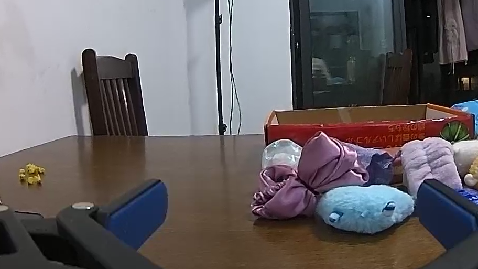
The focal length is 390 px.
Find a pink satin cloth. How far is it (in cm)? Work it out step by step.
Position in the image: (328, 163)
Edge pixels: (251, 211), (355, 150)
Span in pixels = √((355 − 251)² + (211 − 150)²) = 121 px
Actual span ≈ 12.2 cm
Distance = focal length × actual span ÷ span in pixels = 390 × 12.2 ÷ 121 = 39.3 cm
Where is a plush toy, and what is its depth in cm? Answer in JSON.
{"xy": [348, 208], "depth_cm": 32.9}
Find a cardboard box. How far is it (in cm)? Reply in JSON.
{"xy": [375, 130], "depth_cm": 56.7}
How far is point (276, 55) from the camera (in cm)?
216.7
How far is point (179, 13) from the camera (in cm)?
202.2
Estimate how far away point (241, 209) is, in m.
0.418
